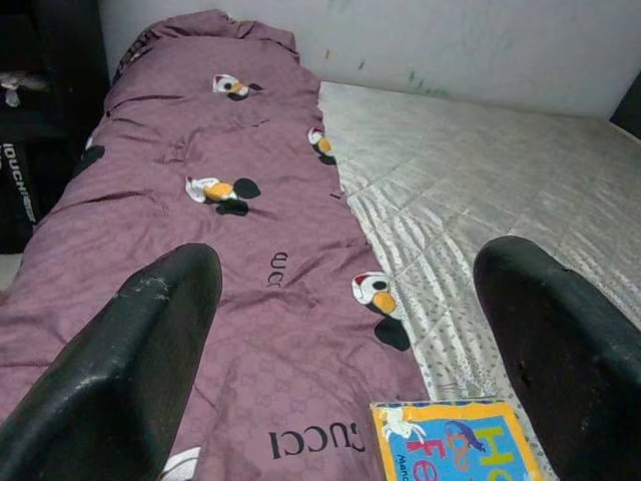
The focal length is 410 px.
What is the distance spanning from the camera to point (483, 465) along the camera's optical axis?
426 millimetres

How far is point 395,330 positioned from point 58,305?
415 millimetres

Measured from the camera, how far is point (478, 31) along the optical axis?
1.344 m

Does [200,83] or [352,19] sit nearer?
[200,83]

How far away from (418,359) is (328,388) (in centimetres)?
17.6

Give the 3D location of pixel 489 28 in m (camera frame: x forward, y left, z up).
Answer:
(1.344, -0.554, 0.696)

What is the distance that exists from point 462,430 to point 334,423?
6.33 inches

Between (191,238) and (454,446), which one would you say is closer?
(454,446)

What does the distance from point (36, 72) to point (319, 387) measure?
97.3 cm

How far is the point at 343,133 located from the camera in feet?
3.444

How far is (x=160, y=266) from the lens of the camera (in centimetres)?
8.2

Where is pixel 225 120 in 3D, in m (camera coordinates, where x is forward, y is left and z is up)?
(0.915, 0.215, 0.265)

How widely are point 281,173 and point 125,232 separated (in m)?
0.312

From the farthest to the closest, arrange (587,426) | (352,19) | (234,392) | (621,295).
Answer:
(352,19), (621,295), (234,392), (587,426)

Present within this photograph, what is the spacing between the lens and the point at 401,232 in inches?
29.72

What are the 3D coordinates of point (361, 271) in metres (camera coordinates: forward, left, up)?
(0.617, -0.059, -0.048)

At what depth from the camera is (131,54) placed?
1138mm

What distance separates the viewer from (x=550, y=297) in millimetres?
71

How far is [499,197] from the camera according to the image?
36.75 inches

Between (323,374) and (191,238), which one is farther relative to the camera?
(191,238)

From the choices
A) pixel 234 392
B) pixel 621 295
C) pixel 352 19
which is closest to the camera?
pixel 234 392

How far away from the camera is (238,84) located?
3.485ft

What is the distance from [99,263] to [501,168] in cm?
94.9
